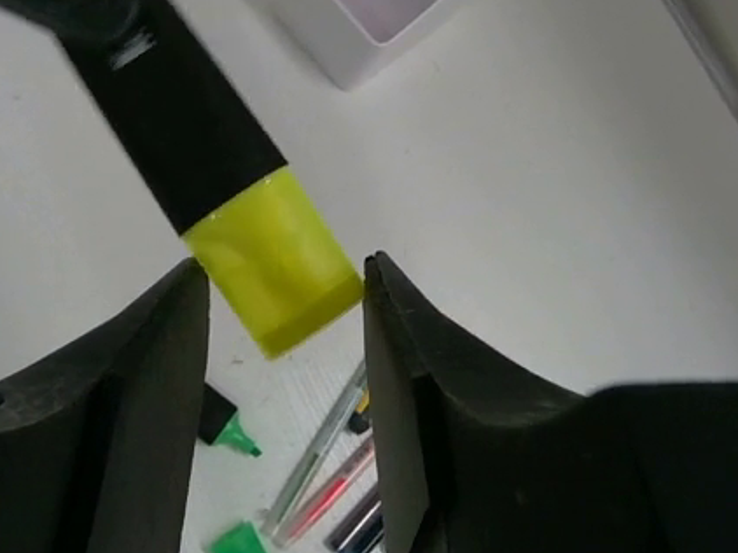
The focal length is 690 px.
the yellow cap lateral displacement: left by 0.4 cm
